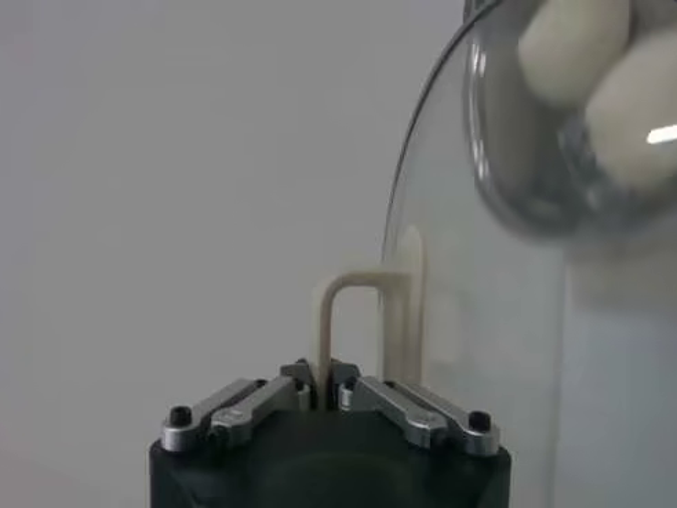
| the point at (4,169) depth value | 53 cm |
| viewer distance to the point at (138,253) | 57 cm |
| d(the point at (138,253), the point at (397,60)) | 42 cm |
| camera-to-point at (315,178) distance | 59 cm |
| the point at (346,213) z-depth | 59 cm |
